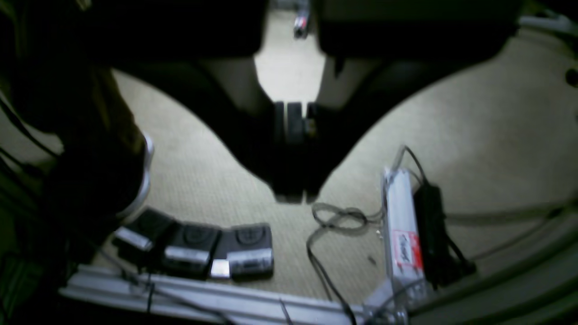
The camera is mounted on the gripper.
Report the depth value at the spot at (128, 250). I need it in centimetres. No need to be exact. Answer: 55cm.
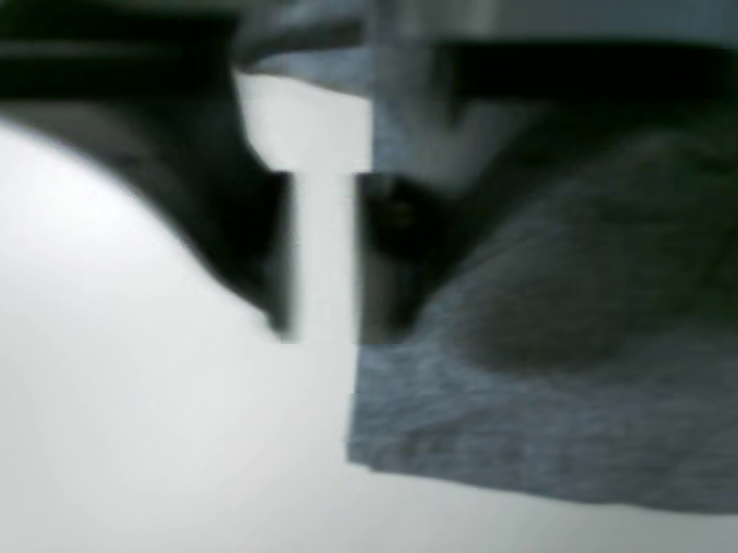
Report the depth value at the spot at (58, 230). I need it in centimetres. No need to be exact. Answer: 20cm.
